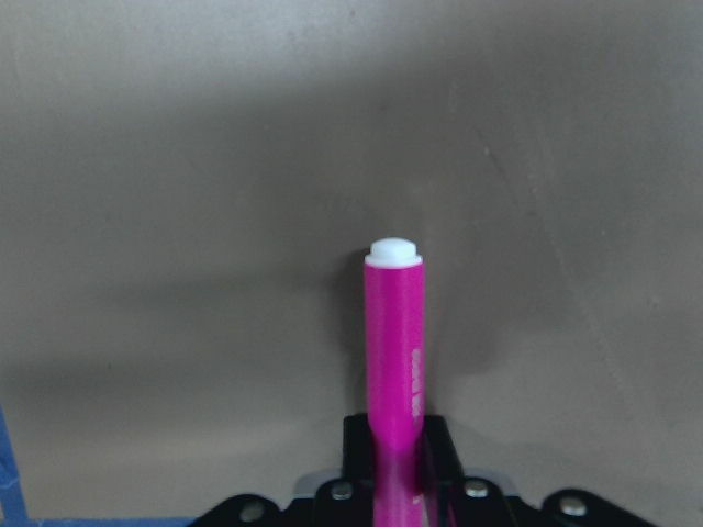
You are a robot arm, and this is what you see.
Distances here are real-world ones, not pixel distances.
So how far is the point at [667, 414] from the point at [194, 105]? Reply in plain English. They're about 16.2 cm apart.
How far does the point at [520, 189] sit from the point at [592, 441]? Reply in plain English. Just about 7.8 cm.
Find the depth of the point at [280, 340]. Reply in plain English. Roughly 15.8 cm.
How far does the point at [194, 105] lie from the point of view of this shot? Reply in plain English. I'd say 14.7 cm.
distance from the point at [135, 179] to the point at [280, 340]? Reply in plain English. Roughly 6.6 cm in a straight line.
